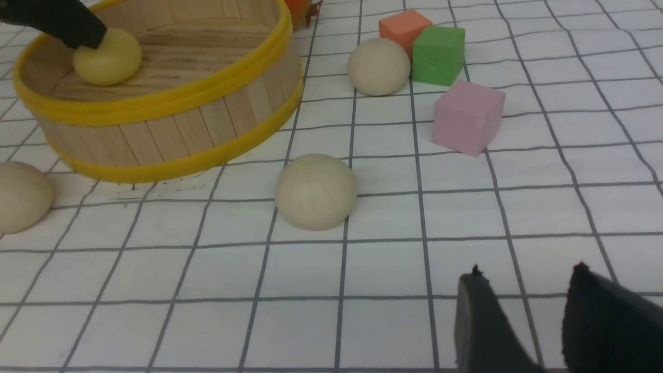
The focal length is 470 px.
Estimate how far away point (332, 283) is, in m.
0.260
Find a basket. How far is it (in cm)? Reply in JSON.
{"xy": [148, 130], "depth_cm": 32.2}
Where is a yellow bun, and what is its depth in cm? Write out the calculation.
Pixel: (106, 65)
Edge pixels: (81, 77), (136, 40)
Apparent size = √((136 − 81)² + (77 − 40)²) = 66 px
Actual size ≈ 5.6 cm
Distance from the camera = focal length × actual size / apparent size = 470 × 5.6 / 66 = 39.9 cm
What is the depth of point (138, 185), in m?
0.358
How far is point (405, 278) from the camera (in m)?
0.251
